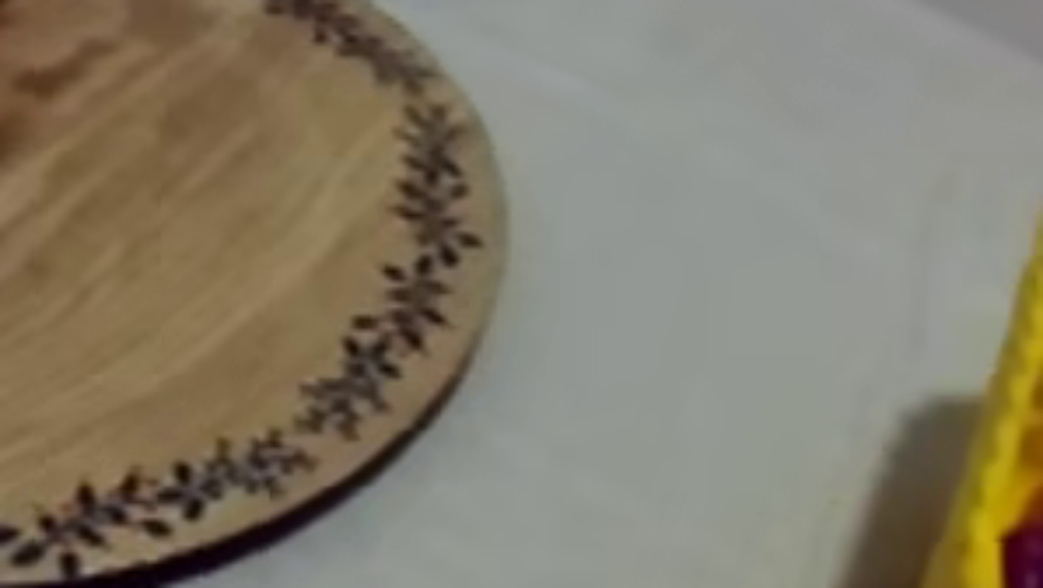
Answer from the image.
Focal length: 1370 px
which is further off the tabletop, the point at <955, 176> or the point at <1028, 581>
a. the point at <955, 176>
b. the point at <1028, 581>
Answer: b.
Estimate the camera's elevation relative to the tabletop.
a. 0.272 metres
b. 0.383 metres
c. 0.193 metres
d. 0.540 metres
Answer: a.
